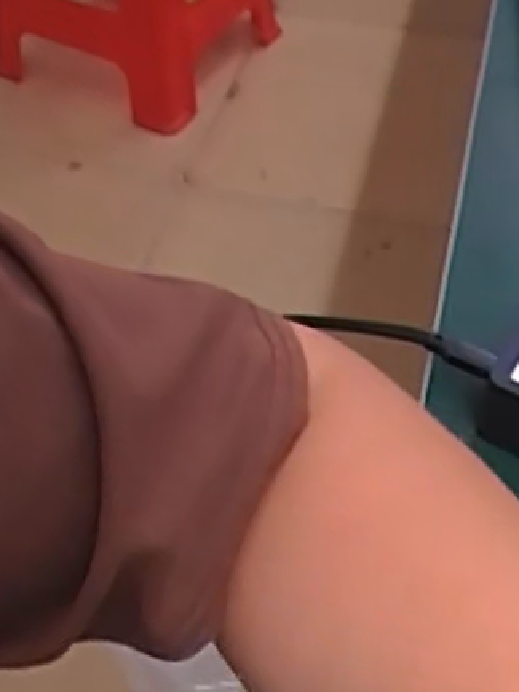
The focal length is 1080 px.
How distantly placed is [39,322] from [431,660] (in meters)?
0.126

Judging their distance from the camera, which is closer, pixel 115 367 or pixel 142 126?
pixel 115 367

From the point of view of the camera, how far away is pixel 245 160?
5.497 feet

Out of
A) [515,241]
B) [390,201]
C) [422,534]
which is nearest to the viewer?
[422,534]

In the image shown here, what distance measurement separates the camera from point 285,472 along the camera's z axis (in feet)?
1.004

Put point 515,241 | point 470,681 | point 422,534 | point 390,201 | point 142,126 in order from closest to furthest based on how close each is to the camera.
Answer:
point 470,681 < point 422,534 < point 515,241 < point 390,201 < point 142,126

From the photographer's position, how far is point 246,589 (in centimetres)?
29.5

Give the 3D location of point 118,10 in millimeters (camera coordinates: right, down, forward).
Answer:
(-216, -517, 1654)

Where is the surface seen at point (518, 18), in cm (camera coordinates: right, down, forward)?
(14.9, -18.9, 61.0)

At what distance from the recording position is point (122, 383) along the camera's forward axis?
0.905 feet

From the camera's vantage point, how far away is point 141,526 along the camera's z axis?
0.904 feet

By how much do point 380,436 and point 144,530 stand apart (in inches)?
2.97

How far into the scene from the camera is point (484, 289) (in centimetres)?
47.2

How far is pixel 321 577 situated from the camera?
28.4 cm

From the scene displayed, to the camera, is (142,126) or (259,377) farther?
(142,126)

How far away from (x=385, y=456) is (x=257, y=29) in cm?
161.3

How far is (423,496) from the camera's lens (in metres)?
0.299

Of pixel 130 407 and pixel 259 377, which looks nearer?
pixel 130 407

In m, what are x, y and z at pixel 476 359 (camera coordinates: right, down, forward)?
(0.082, 0.005, 0.407)

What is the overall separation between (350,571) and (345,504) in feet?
0.063

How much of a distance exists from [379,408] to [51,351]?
10.4cm

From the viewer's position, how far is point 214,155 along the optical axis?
1.679 m

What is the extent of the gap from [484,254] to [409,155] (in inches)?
48.10
